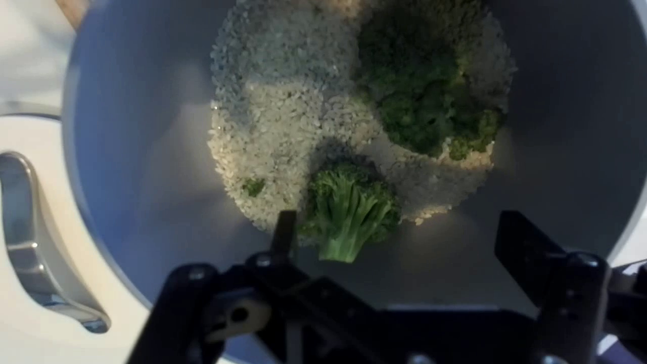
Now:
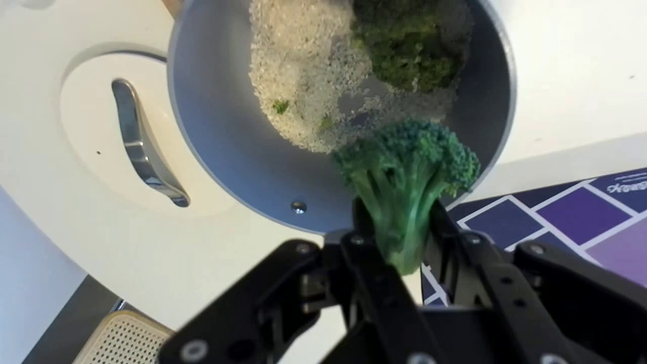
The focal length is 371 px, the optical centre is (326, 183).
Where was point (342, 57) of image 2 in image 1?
[337, 117]
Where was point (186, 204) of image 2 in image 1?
[104, 329]
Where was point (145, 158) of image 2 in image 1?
[39, 267]
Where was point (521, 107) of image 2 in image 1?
hidden
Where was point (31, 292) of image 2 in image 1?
out of view
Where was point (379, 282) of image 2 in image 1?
on the gripper
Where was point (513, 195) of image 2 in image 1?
hidden
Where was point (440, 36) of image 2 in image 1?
[469, 87]
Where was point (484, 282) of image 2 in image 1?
on the gripper
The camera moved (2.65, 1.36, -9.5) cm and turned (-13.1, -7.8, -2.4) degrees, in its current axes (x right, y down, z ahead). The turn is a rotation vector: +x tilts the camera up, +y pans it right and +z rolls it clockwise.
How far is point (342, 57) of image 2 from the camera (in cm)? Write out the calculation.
In image 1: (337, 117)
Lens distortion: small
Without the rotation = (337, 117) rotated by (13.1, 7.8, 2.4) degrees = (396, 24)
Disparity in x = 396 - 342 = 54 px
Pixels from centre = 396 - 326 = 70 px
Depth = (focal length × move right - pixels from centre × move ahead) / disparity = (371 × 2.65 - 70 × (-9.5)) / 54 = (983.15 - (-665)) / 54 = 1648.15 / 54 = 30.5 cm
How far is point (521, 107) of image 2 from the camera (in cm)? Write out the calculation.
In image 1: hidden, so can't triangulate
Depth ≈ 32.0 cm
